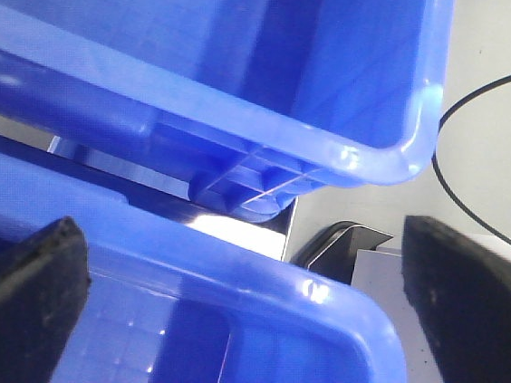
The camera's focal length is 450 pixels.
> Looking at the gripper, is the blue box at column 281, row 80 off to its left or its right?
Right.
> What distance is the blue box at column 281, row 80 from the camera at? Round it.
About 14 in.
